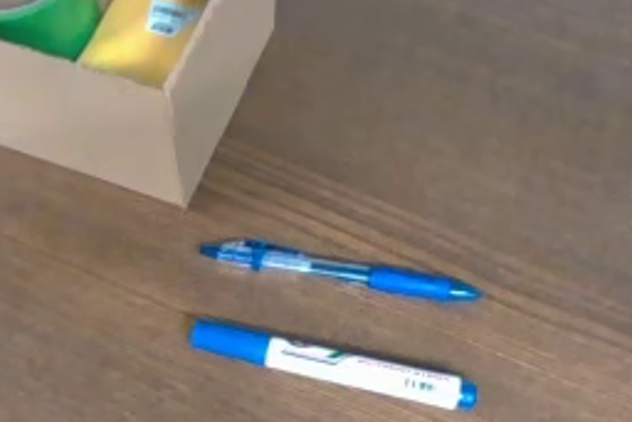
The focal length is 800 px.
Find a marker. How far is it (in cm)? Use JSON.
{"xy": [255, 346], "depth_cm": 38.6}
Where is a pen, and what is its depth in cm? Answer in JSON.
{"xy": [255, 255], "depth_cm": 41.2}
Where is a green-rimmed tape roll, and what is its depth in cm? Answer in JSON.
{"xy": [53, 25], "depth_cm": 43.8}
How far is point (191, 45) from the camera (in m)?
0.350
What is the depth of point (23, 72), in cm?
36.1
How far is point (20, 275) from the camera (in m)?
0.415
